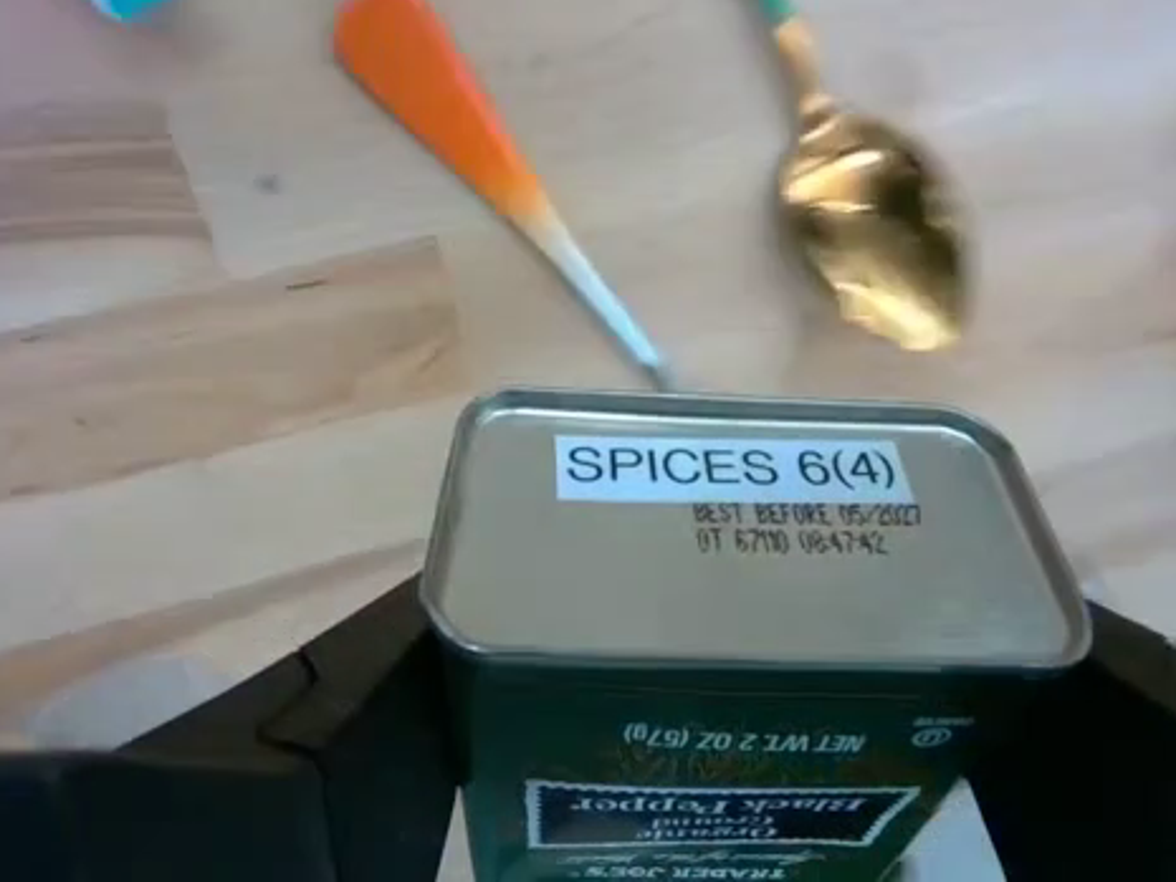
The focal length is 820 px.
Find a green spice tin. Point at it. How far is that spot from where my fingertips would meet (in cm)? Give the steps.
Where the fingertips would meet: at (700, 578), depth ~ 11.0 cm
Green spice tin: at (757, 579), depth ~ 7.4 cm
Forward = object depth - fingertip depth = 7.4 - 11.0 = -3.6 cm
Right of the fingertips ~ 0.2 cm
Down from the fingertips ~ -0.6 cm
Total distance = sqrt(forward**2 + right**2 + down**2) = sqrt((-3.6)**2 + 0.2**2 + (-0.6)**2) = 3.7 cm
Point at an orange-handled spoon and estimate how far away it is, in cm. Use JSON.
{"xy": [461, 120], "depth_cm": 18.1}
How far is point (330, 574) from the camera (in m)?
0.239
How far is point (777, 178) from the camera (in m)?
0.212
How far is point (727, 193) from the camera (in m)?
0.210
